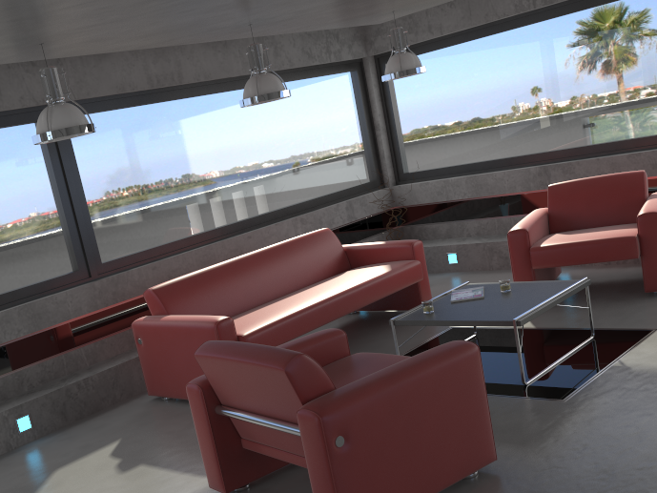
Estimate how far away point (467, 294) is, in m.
6.12
